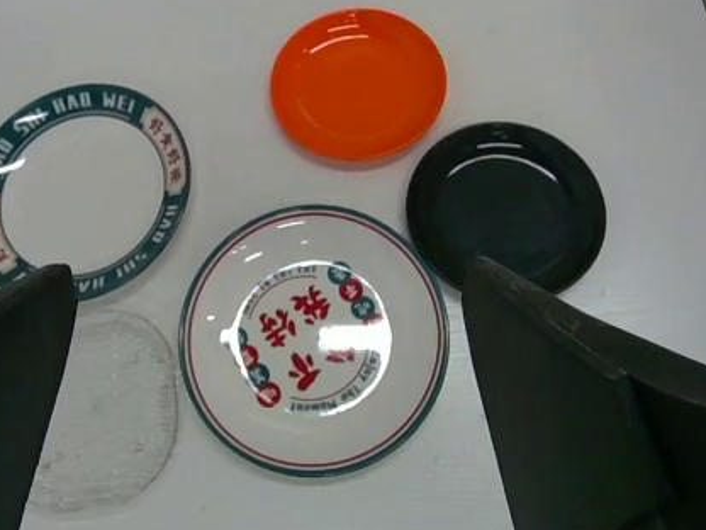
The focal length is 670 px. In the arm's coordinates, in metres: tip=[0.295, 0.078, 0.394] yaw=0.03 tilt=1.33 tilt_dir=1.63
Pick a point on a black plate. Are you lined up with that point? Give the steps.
Black plate: pixel (503, 192)
Going straight down, the gripper lands at: (349, 439)
Error right in the image ≈ 0.130 m
Error up in the image ≈ 0.180 m
Image right, in the arm's axes = (cos(yaw), sin(yaw)) = (cos(0.03), sin(0.03)) = (1.000, 0.030)
Image up, in the arm's axes = (-sin(yaw), cos(yaw)) = (-0.030, 1.000)
Move = error right * image right + error up * image up = 0.130 * (1.000, 0.030) + 0.180 * (-0.030, 1.000) = (0.125, 0.184) m
Target = tip + move = (0.295, 0.078) + (0.125, 0.184) = (0.420, 0.262) m
Length of the move = sqrt(0.125^2 + 0.184^2) = 0.222 m
Lined up (within 0.02 m)? 0.222 >= 0.02, so no
